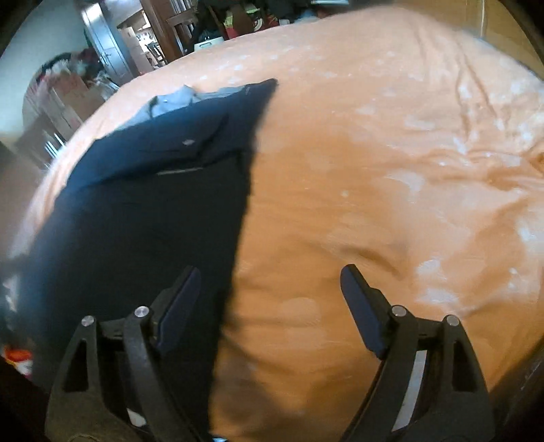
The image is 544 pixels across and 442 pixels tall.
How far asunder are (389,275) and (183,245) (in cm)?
14.8

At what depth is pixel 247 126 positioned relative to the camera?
21.6 cm

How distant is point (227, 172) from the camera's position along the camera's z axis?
18.6 cm

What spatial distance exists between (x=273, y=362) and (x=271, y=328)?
0.85 inches

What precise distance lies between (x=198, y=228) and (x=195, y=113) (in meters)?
0.199

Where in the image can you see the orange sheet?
[391, 170]

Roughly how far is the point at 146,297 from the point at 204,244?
6.5cm

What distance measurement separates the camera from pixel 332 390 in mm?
82

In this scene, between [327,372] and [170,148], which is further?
[170,148]

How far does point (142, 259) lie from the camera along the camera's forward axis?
152mm

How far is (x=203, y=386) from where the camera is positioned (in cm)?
9.5

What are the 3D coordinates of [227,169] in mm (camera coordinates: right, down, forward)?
(-40, -44, 189)

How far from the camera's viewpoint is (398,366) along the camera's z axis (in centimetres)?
4.1

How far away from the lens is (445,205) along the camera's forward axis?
118mm

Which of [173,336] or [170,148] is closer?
[173,336]

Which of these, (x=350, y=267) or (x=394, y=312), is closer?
(x=394, y=312)

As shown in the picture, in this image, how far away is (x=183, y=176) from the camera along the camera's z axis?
199mm

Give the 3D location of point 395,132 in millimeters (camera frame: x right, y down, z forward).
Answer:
(122, -82, 165)
